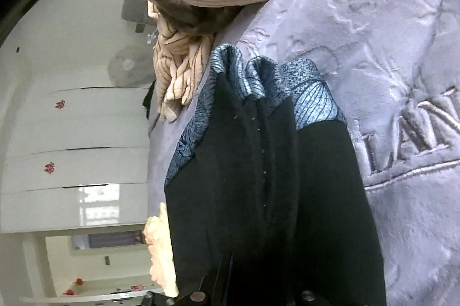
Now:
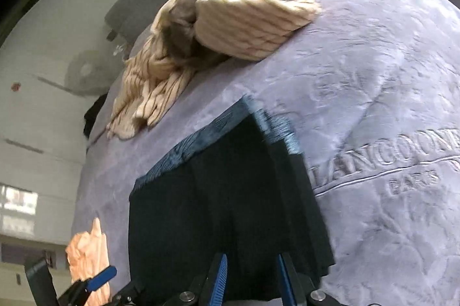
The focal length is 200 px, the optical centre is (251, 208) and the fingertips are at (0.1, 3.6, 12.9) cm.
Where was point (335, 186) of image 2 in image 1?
[404, 173]
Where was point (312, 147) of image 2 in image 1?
[359, 100]
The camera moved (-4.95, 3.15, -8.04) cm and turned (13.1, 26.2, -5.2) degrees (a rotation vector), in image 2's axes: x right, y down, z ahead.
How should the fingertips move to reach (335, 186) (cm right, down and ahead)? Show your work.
In image 1: (404, 173)
Lens distortion: too large to triangulate
Depth ≈ 18.8 cm
Right of the camera ≈ 8.5 cm
Down from the camera ≈ -2.3 cm
Offset = (right, down, depth) − fingertips = (8.5, -2.3, 18.8) − (0.1, 3.6, 12.9) = (8.4, -5.9, 5.9) cm
If I closed now, would that point be between the fingertips? no
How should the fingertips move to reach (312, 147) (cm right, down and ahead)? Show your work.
In image 1: (359, 100)
Lens distortion: too large to triangulate
Depth ≈ 20.8 cm
Right of the camera ≈ 6.8 cm
Down from the camera ≈ -6.8 cm
Offset = (right, down, depth) − fingertips = (6.8, -6.8, 20.8) − (0.1, 3.6, 12.9) = (6.7, -10.4, 7.9) cm
If I closed now, would that point be between the fingertips? no
